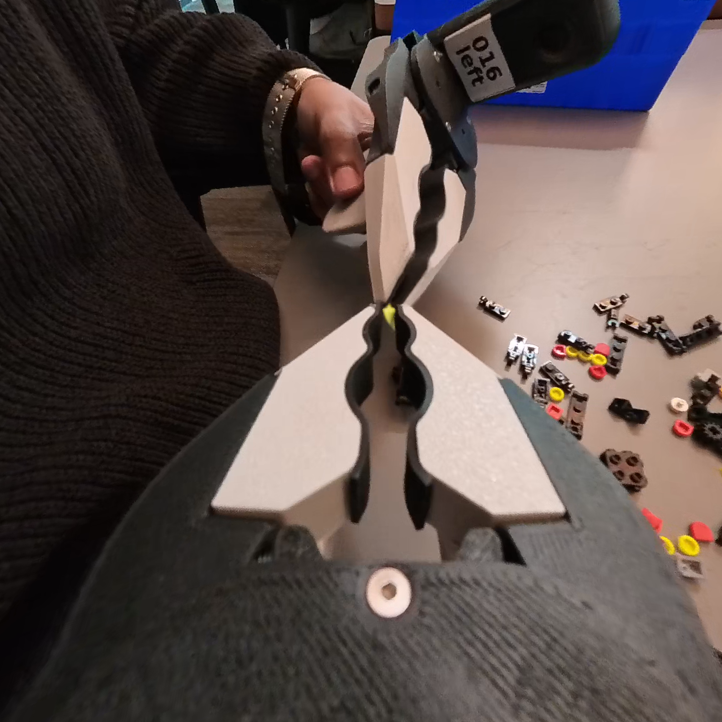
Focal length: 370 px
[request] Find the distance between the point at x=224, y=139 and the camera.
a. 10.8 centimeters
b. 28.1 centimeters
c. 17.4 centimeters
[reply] b.
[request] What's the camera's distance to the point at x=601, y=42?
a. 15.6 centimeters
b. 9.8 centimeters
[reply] a.
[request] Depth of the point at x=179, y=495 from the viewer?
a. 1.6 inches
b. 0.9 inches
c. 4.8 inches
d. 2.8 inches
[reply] d.
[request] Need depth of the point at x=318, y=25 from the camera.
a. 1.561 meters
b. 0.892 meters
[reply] b.
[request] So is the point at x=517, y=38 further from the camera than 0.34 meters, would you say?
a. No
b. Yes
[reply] a.
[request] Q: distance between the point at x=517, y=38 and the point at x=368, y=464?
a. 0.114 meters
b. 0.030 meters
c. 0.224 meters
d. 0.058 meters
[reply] c.
